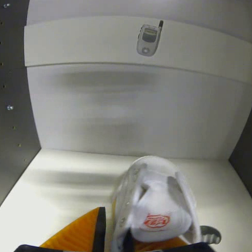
[request] So how far away from us is point (148, 142) in this picture (inches)? Digits only.
[reply] 10.1
[request] distance camera the cabinet floor at (50, 197)
Answer in inches. Digits only.
[reply] 7.1
[request] Find the distance between the small silver phone at (149, 38) and the camera. Answer in inches. Digits only.
[reply] 7.1
